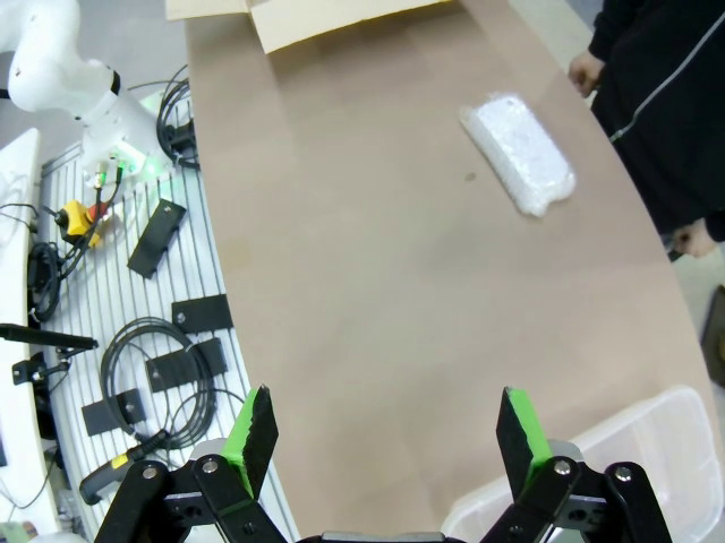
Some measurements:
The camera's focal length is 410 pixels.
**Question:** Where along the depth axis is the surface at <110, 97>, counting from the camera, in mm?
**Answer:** 580 mm.

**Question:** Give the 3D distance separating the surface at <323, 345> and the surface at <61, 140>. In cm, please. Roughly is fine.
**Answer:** 197 cm.

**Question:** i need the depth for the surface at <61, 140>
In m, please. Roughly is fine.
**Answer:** 1.57 m.

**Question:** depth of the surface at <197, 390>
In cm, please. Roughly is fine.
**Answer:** 63 cm.

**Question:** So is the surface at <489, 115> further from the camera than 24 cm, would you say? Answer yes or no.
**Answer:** Yes.

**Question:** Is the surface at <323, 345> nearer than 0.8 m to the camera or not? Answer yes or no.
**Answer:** Yes.

